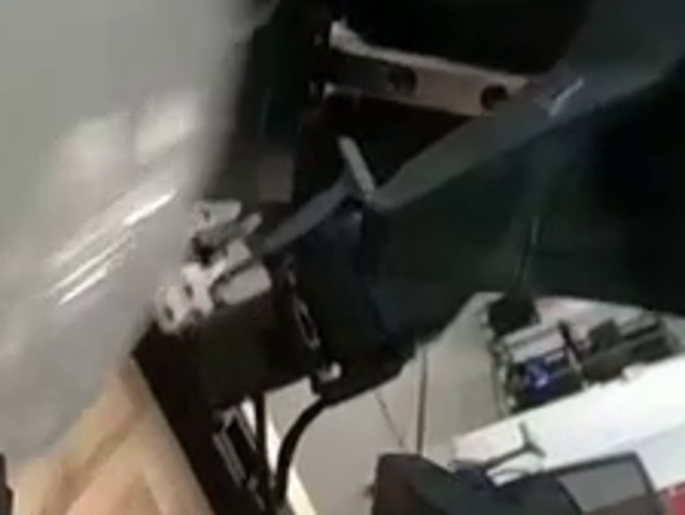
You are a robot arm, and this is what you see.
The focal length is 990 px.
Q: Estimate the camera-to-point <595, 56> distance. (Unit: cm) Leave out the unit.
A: 17.7
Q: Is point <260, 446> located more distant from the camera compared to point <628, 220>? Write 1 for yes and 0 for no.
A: 1
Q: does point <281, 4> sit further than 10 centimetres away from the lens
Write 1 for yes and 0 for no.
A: 1
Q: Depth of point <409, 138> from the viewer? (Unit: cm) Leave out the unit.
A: 23.0
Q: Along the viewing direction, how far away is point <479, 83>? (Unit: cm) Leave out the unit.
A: 21.4
